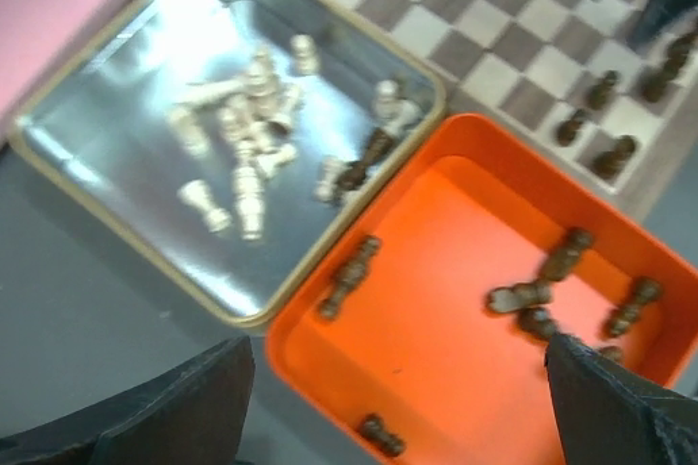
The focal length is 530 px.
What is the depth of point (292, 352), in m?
0.319
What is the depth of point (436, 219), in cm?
34.3
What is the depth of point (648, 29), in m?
0.259
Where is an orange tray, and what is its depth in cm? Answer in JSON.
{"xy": [466, 221], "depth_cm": 34.4}
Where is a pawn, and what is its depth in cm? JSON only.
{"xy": [568, 129], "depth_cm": 32.1}
